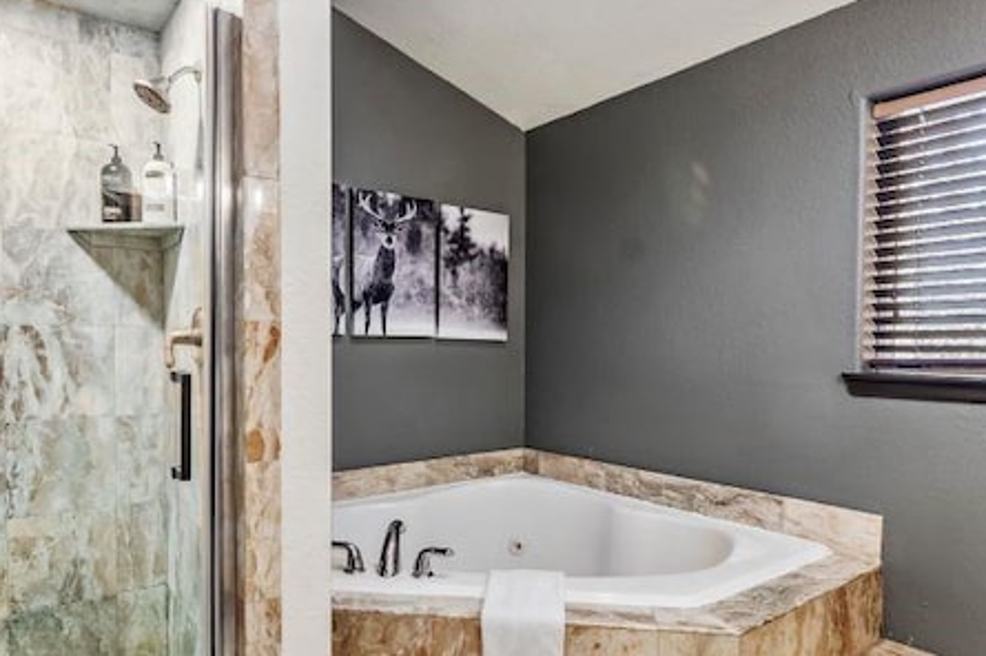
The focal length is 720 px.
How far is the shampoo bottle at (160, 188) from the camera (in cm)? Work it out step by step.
Endpoints: (158, 142), (158, 223)
Actual span ≈ 26.3 cm
Apparent span = 223 - 142 = 81 px
Depth = focal length · actual span / apparent span = 720 · 26.3 / 81 = 233.8 cm
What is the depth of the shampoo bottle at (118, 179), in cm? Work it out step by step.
Endpoints: (116, 144), (118, 222)
Actual span ≈ 26.0 cm
Apparent span = √((118 - 116)² + (222 - 144)²) = 78 px
Depth = focal length · actual span / apparent span = 720 · 26.0 / 78 = 240.0 cm
